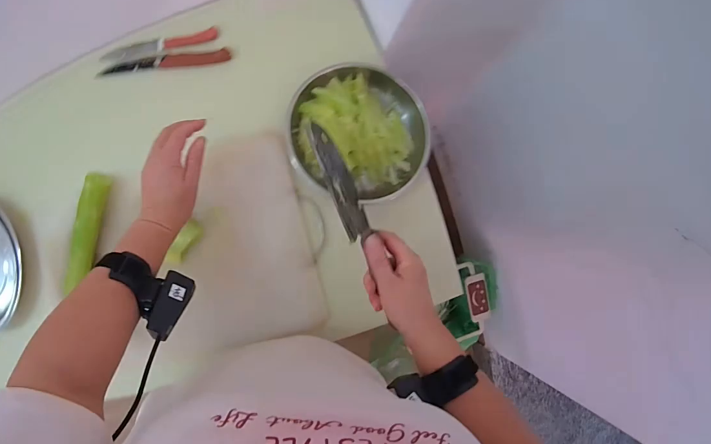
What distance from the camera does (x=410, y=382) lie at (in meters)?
0.38

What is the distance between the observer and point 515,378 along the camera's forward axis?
1194mm

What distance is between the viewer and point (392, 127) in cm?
57.4

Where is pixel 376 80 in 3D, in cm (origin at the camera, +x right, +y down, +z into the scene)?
(3.8, -22.1, 59.6)

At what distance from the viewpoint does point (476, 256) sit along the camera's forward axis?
3.655 ft

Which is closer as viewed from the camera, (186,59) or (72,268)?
(72,268)

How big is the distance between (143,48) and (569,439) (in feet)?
5.90

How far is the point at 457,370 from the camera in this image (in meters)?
0.38

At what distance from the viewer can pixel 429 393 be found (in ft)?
1.21

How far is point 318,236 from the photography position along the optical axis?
0.57 meters

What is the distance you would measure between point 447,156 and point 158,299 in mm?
958

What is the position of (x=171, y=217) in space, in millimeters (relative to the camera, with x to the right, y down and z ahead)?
(-192, -6, 385)

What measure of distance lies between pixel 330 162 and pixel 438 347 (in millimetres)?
240

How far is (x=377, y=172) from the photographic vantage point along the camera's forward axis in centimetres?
58.7

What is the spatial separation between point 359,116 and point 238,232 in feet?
0.79

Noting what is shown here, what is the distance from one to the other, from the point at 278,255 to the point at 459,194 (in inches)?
28.34

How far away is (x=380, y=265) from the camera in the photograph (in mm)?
420

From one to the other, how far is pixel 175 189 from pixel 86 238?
9.20 inches

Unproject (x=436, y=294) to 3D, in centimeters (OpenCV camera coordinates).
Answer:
(12.8, 11.0, 59.9)
